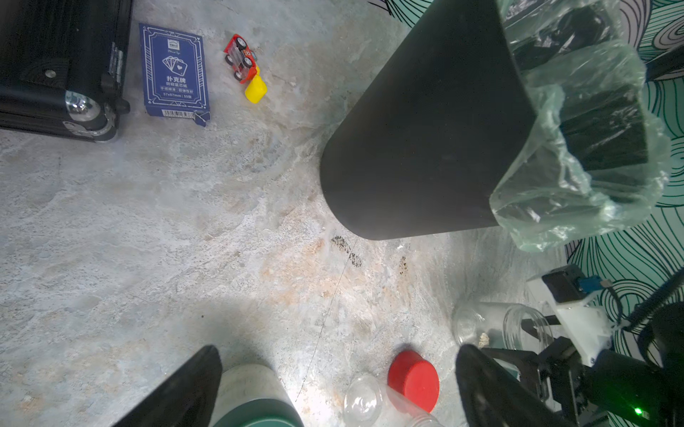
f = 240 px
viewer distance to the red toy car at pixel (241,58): 29.3 cm.
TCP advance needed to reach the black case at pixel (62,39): 16.7 cm.
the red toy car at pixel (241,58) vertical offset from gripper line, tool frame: 11.9 cm up.
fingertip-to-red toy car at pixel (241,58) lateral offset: 11.8 cm left.
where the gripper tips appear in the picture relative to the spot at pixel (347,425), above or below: Above.
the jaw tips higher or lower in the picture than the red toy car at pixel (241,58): Lower.
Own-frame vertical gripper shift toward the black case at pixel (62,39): Up.
